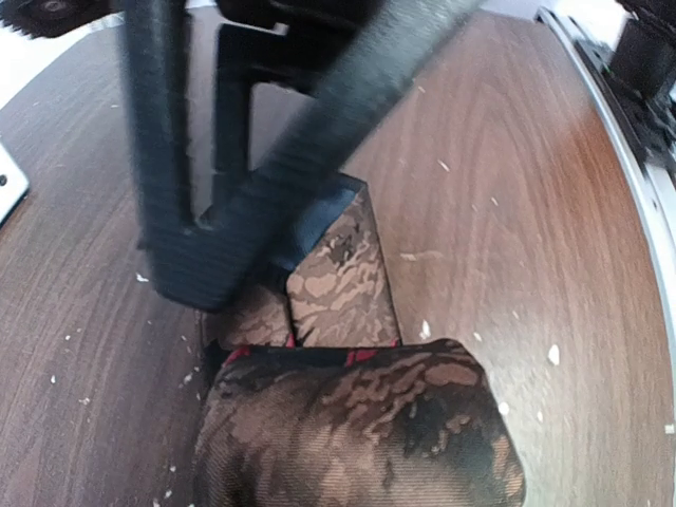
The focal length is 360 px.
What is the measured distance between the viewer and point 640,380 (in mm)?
109

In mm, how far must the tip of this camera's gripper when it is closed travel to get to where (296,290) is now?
61

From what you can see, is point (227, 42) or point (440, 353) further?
point (227, 42)

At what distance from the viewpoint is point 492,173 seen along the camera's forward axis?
171 mm

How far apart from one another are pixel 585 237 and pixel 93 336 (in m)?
0.238

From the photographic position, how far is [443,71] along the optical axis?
231 mm

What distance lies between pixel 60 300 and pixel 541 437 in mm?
224

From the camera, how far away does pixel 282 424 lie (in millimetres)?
63

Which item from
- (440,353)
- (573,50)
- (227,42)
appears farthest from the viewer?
(573,50)

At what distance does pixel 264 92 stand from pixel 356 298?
0.172 metres

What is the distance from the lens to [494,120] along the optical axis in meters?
0.196

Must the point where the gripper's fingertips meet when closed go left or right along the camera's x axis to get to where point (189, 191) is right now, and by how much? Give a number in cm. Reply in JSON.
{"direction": "left", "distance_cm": 2.8}

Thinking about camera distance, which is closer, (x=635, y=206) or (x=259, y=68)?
(x=259, y=68)

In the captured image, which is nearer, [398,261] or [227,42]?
[227,42]

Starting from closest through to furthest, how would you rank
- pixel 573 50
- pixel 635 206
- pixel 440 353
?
pixel 440 353
pixel 635 206
pixel 573 50

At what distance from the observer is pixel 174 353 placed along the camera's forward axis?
5.01 inches

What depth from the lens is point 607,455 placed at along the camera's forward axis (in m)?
0.096

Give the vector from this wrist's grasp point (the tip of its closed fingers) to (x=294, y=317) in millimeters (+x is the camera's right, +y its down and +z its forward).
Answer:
(-20, -34, 32)

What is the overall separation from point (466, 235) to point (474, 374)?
0.304 ft

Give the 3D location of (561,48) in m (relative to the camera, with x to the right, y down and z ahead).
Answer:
(0.219, -0.220, 0.272)

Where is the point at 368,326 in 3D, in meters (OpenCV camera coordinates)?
(0.007, 0.021, 0.120)

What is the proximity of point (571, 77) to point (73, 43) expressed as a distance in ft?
2.370

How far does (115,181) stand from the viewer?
0.185 metres

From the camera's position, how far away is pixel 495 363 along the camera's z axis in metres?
0.121

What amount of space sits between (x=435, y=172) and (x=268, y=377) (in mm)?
135

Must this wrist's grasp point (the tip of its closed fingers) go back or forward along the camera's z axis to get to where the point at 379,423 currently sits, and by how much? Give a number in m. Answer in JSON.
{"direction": "back", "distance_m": 0.034}

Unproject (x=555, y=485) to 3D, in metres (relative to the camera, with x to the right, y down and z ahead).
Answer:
(0.073, 0.078, 0.094)
